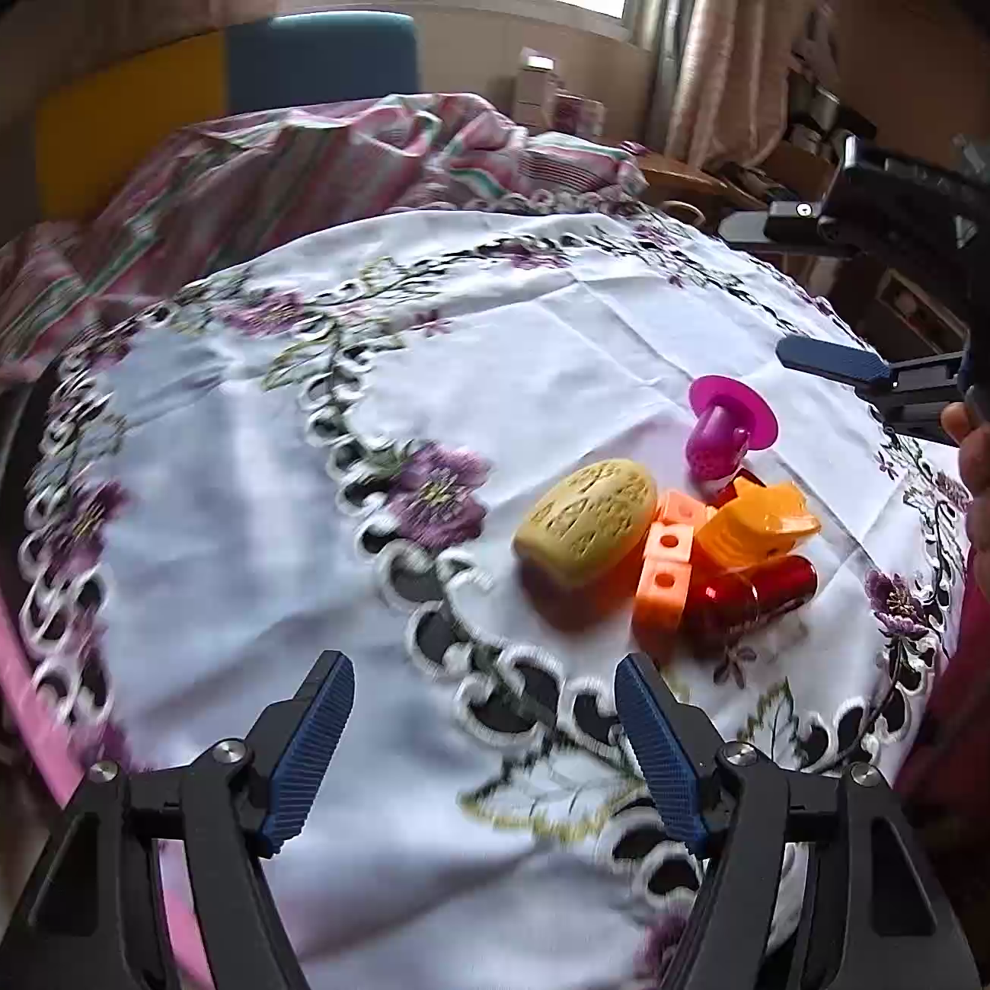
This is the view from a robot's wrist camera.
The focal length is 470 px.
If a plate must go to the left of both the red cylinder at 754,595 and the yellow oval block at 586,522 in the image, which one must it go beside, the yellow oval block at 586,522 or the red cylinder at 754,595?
The yellow oval block
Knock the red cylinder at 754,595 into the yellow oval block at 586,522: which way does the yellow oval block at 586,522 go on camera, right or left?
Left
